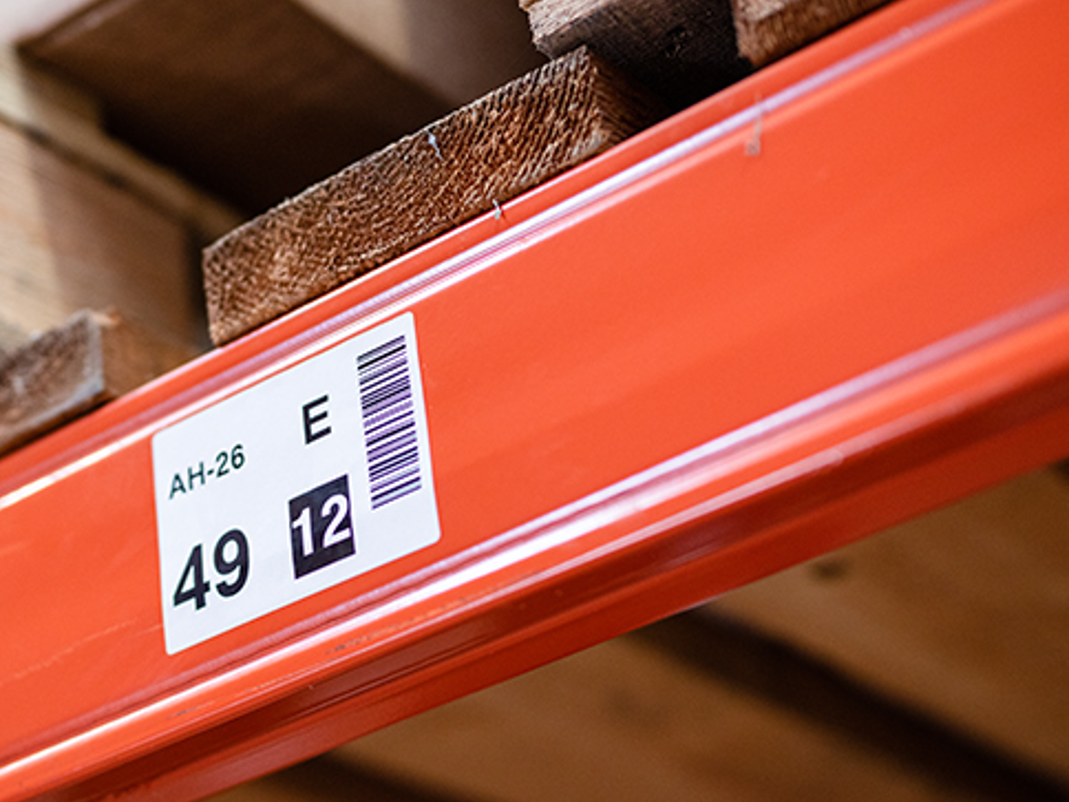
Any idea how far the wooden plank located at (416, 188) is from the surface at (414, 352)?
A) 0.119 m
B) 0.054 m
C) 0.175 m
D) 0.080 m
B) 0.054 m
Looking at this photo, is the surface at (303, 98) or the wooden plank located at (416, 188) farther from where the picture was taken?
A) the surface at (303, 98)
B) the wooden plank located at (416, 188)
A) the surface at (303, 98)
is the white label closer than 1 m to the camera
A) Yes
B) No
A) Yes
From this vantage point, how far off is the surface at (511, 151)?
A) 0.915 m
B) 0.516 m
B) 0.516 m
